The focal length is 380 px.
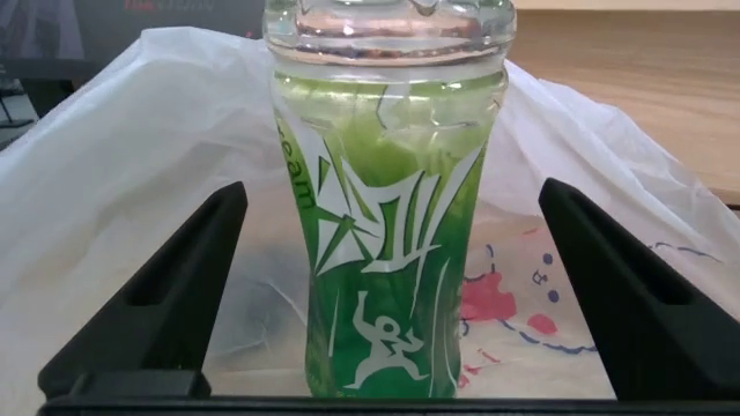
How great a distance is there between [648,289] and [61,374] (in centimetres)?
11.2

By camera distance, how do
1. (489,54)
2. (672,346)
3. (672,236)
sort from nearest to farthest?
(672,346) → (489,54) → (672,236)

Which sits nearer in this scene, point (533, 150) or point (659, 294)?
point (659, 294)

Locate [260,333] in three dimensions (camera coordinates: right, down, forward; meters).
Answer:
(-0.058, 0.066, 0.202)

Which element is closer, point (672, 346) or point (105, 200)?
point (672, 346)

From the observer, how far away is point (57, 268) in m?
0.108

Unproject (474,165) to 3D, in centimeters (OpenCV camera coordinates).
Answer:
(2.9, -1.2, 10.6)

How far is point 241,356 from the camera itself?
194 millimetres

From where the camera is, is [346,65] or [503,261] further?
[503,261]

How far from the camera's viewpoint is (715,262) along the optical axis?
0.175 m

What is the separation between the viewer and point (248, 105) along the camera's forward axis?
0.474 feet

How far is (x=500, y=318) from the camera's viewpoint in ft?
0.738

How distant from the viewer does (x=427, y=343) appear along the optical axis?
134mm

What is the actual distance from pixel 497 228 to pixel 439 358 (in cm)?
12.6

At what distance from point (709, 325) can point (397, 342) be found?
0.276 feet

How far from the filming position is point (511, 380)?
19.1 cm

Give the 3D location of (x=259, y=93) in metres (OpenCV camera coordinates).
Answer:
(-0.041, -0.044, 0.141)

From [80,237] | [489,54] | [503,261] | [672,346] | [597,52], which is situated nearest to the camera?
[672,346]

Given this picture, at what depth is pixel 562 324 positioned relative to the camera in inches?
8.71

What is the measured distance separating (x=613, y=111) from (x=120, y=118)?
9.10 inches

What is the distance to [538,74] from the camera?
360mm

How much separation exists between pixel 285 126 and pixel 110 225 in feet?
0.249

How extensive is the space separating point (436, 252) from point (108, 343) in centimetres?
8.4
